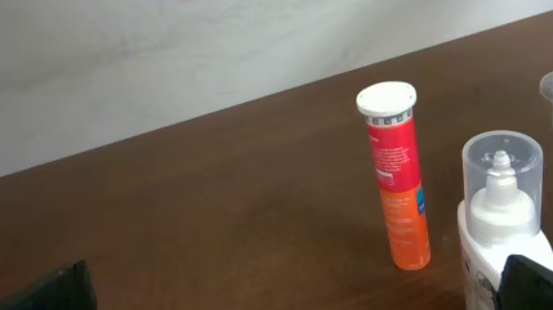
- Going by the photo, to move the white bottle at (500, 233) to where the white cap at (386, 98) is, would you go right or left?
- Left.
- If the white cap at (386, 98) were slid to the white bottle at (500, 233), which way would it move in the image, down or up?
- Down.
